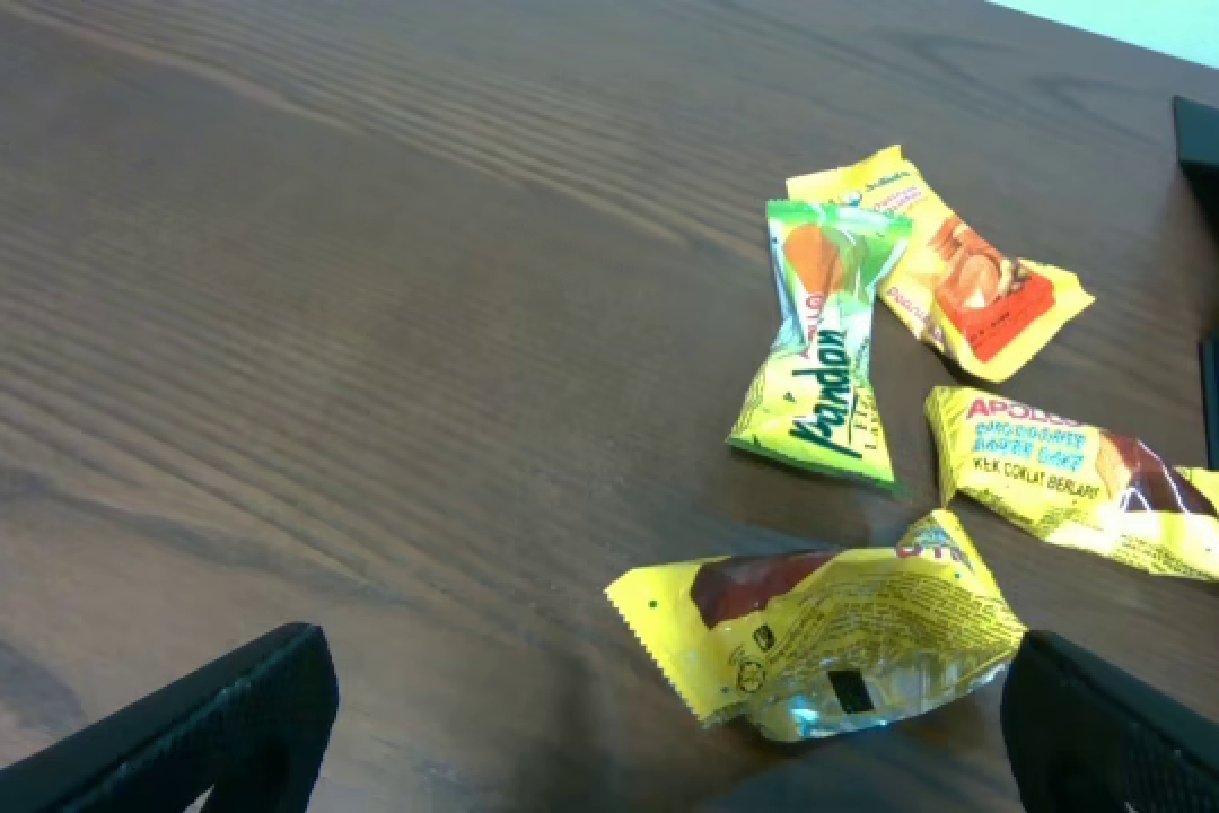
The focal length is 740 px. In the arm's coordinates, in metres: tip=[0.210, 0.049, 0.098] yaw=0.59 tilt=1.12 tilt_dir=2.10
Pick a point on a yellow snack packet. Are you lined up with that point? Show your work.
Yellow snack packet: pixel (822, 642)
Spot straight below the gripper: (598, 811)
Offset right in the picture ~ 0.051 m
Offset up in the picture ~ 0.035 m
Picture right, in the arm's axes = (cos(yaw), sin(yaw)) = (cos(0.59), sin(0.59)) = (0.831, 0.556)
Picture up, in the arm's axes = (-sin(yaw), cos(yaw)) = (-0.556, 0.831)
Move = offset right * picture right + offset up * picture up = 0.051 * (0.831, 0.556) + 0.035 * (-0.556, 0.831) = (0.023, 0.057) m
Target = tip + move = (0.210, 0.049) + (0.023, 0.057) = (0.233, 0.106) m
Length of the move = sqrt(0.023**2 + 0.057**2) = 0.061 m
Lined up (within 0.02 m)? 0.061 >= 0.02, so no
